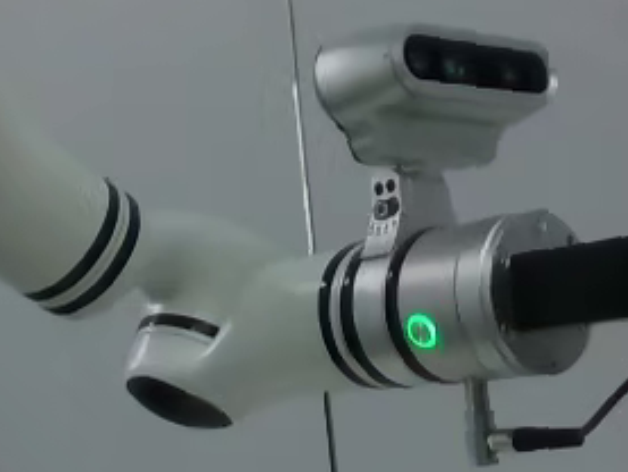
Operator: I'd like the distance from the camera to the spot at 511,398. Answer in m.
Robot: 0.874 meters
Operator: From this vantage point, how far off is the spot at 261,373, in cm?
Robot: 50.0 centimeters
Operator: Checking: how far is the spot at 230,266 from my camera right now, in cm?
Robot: 51.0 centimeters
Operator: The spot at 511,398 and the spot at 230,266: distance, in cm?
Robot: 40.7 centimeters
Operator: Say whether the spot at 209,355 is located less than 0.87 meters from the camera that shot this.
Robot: yes
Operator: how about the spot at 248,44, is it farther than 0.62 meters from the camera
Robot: yes
